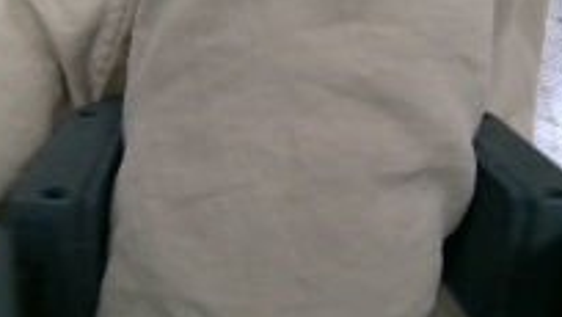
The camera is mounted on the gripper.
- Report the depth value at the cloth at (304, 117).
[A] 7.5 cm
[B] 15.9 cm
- [A] 7.5 cm
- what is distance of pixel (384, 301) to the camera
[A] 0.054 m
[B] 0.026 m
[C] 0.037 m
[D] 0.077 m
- [D] 0.077 m
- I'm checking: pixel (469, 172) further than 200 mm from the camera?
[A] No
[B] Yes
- [A] No
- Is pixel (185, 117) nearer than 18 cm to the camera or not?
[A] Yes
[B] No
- [A] Yes
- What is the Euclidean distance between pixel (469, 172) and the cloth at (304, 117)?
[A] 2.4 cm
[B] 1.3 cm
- [A] 2.4 cm
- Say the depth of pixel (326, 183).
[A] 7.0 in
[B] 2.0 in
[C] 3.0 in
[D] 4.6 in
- [C] 3.0 in
